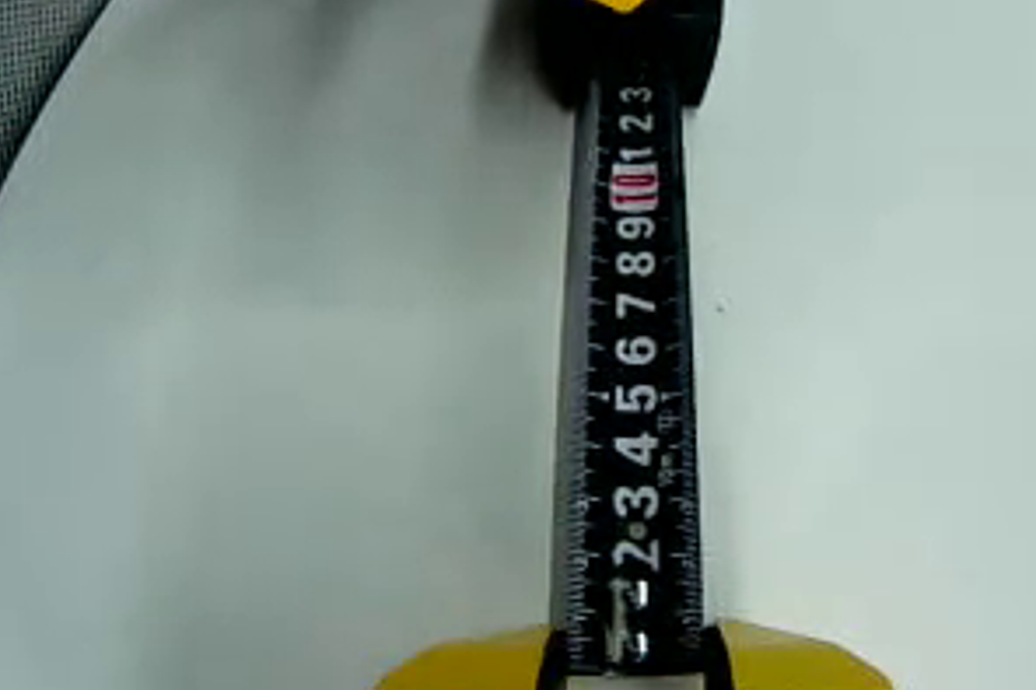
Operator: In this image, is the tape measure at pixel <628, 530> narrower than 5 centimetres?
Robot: yes
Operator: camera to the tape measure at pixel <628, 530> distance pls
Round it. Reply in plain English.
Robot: Measured from the camera, the tape measure at pixel <628, 530> is 12 centimetres away.
